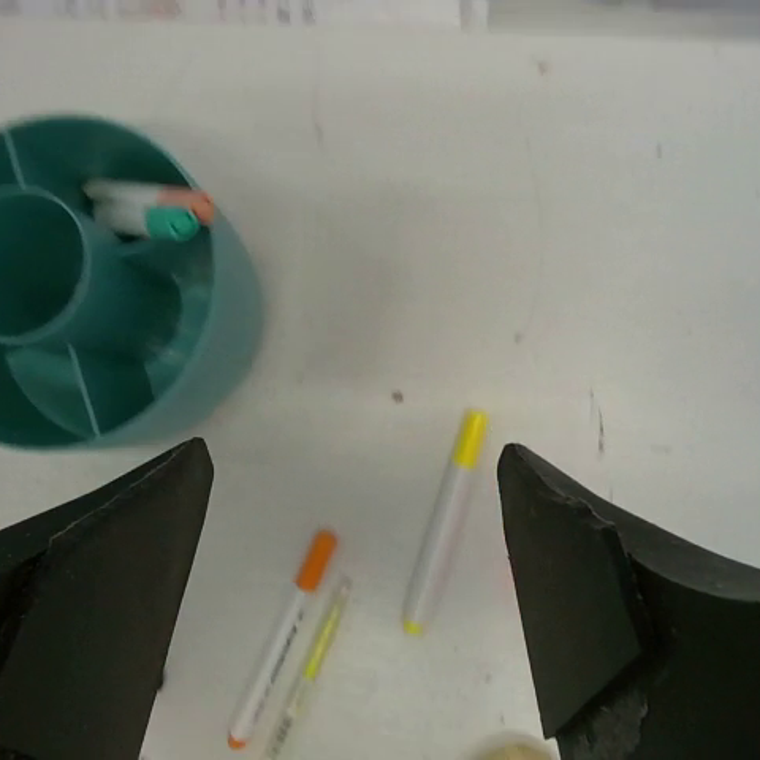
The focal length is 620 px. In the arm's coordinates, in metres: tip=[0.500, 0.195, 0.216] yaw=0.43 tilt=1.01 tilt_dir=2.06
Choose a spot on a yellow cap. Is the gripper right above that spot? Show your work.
Yellow cap: at (475, 420)
Where the gripper would land: (402, 463)
Gap right in the picture ≈ 0.039 m
Gap up in the picture ≈ 0.024 m
Picture right, in the arm's axes = (cos(yaw), sin(yaw)) = (cos(0.43), sin(0.43)) = (0.909, 0.417)
Picture up, in the arm's axes = (-sin(yaw), cos(yaw)) = (-0.417, 0.909)
Move = gap right × picture right + gap up × picture up = 0.039 × (0.909, 0.417) + 0.024 × (-0.417, 0.909) = (0.025, 0.038) m
Goal = tip + move = (0.500, 0.195) + (0.025, 0.038) = (0.525, 0.233) m
Distance to move = √(0.025² + 0.038²) = 0.045 m
Lined up (within 0.02 m)? 0.045 ≥ 0.02, so no
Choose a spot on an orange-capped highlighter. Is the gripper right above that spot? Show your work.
Orange-capped highlighter: at (323, 545)
Where the gripper would land: (402, 463)
Gap right in the picture ≈ -0.042 m
Gap up in the picture ≈ -0.044 m
Picture right, in the arm's axes = (cos(yaw), sin(yaw)) = (cos(0.43), sin(0.43)) = (0.909, 0.417)
Picture up, in the arm's axes = (-sin(yaw), cos(yaw)) = (-0.417, 0.909)
Move = gap right × picture right + gap up × picture up = -0.042 × (0.909, 0.417) + (-0.044) × (-0.417, 0.909) = (-0.020, -0.058) m
Goal = tip + move = (0.500, 0.195) + (-0.020, -0.058) = (0.480, 0.137) m
Distance to move = √((-0.020)² + (-0.058)²) = 0.061 m
Lined up (within 0.02 m)? 0.061 ≥ 0.02, so no
